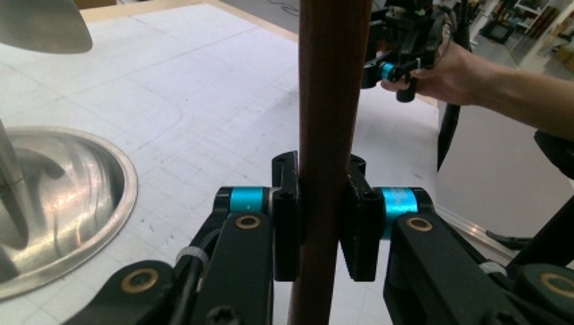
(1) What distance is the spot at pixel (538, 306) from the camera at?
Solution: approx. 0.053 metres
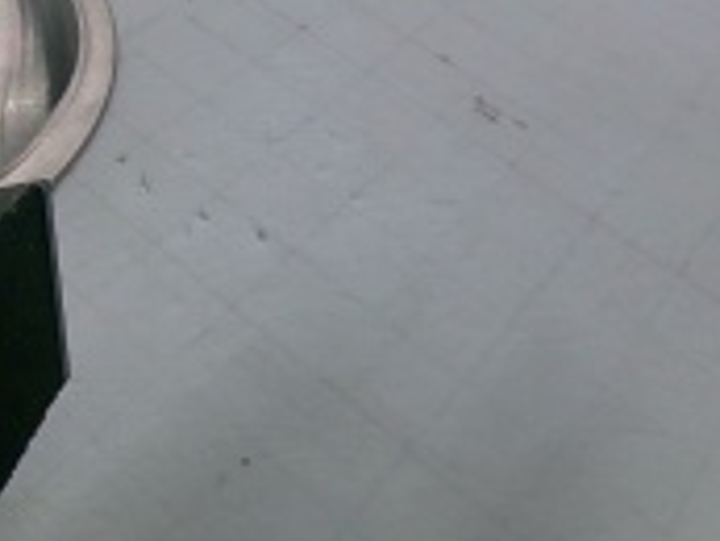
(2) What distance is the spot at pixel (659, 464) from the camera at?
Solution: approx. 0.189 metres
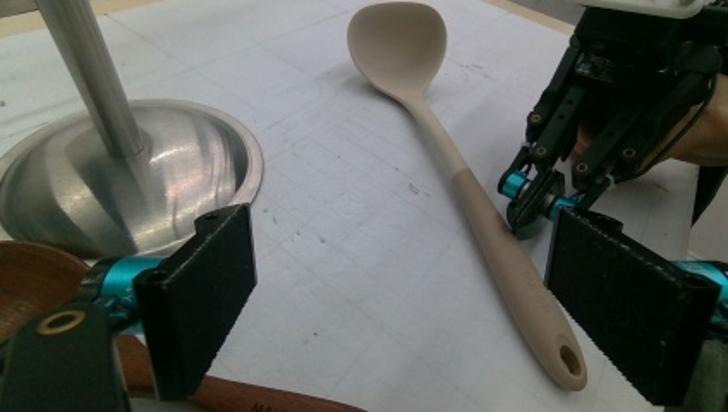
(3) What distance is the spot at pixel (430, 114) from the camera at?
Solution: approx. 0.280 metres
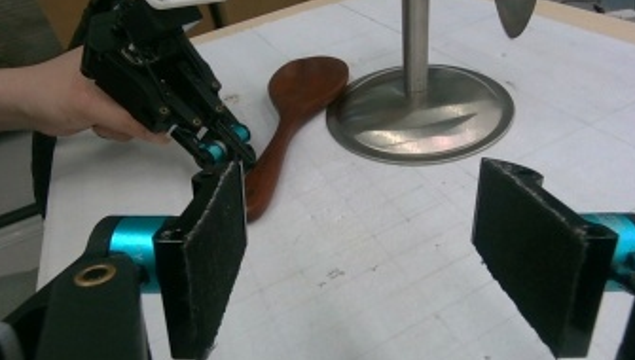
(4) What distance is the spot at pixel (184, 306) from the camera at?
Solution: approx. 0.070 metres
